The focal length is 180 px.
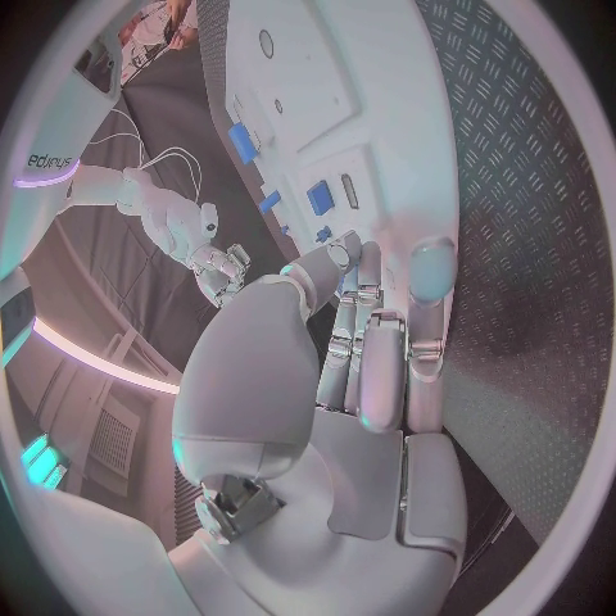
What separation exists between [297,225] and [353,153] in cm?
18.8

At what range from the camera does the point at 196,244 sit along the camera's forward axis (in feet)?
0.978

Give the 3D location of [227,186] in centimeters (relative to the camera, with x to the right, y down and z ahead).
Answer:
(-47.1, -54.9, 81.3)

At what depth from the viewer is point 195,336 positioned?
1073 mm

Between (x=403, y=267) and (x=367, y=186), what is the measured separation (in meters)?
0.059

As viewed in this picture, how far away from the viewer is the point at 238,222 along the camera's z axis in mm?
874

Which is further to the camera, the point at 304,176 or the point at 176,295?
the point at 176,295

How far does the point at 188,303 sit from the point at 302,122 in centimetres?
122.3

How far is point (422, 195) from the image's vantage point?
79 mm

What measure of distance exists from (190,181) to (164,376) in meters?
1.792

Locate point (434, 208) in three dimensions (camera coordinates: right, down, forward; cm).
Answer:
(6.9, -4.6, 7.7)

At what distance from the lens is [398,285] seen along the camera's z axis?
0.145 metres

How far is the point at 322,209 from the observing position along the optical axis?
5.78 inches

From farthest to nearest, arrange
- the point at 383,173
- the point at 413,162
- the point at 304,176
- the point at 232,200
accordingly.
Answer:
the point at 232,200, the point at 304,176, the point at 383,173, the point at 413,162

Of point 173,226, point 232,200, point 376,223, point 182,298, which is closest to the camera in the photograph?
point 376,223

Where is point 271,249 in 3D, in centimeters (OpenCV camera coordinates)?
(-23.3, -27.5, 95.8)

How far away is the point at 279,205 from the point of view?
290 mm

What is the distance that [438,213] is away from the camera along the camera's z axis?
0.077 metres

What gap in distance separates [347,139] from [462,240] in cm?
9.1

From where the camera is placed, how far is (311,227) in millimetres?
247

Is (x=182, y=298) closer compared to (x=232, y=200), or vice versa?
(x=232, y=200)

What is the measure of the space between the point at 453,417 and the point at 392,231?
19.9cm

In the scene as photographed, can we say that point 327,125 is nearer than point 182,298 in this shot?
Yes
